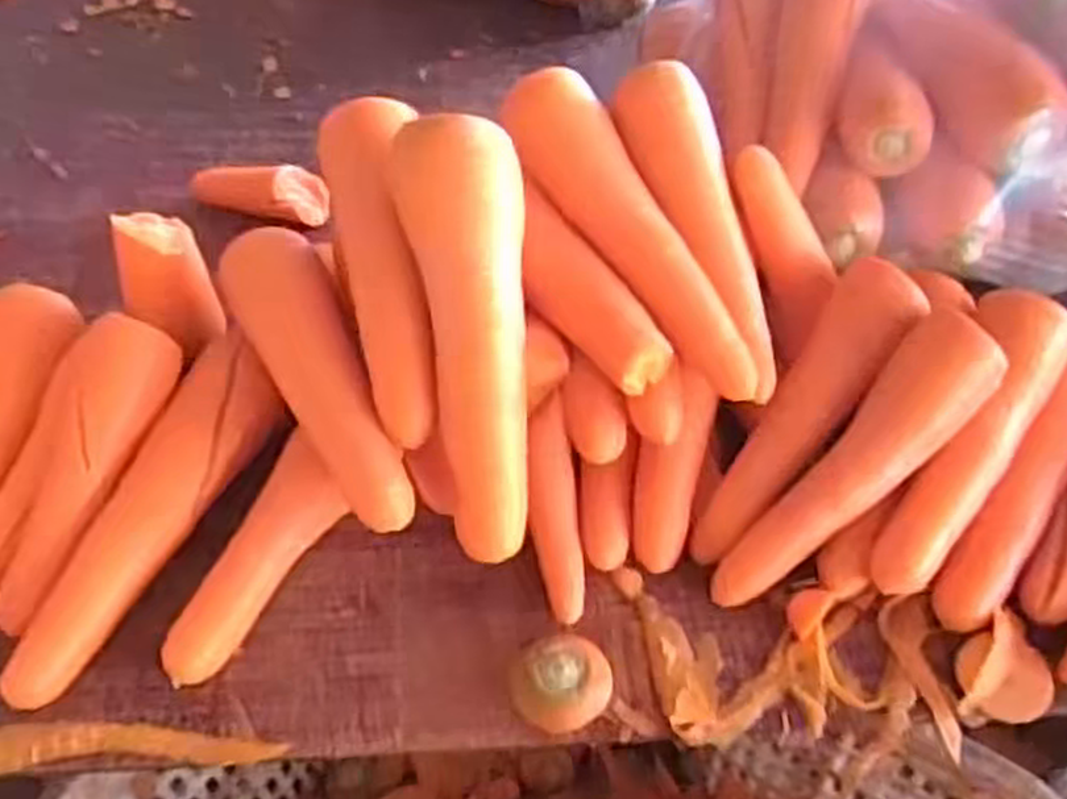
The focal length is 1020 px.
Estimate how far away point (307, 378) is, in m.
0.542
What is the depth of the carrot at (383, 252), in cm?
55.9
